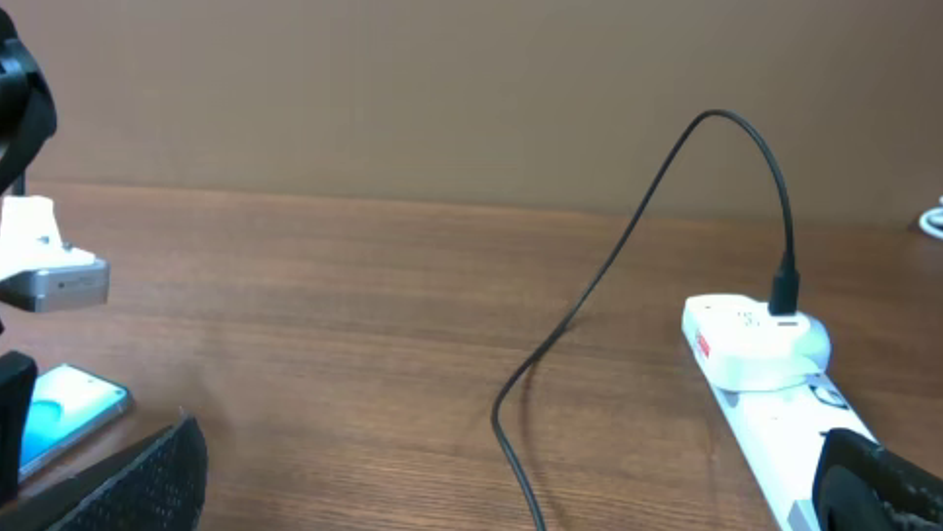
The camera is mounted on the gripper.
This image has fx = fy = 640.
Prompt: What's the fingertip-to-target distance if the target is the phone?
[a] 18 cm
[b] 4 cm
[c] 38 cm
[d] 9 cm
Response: [c]

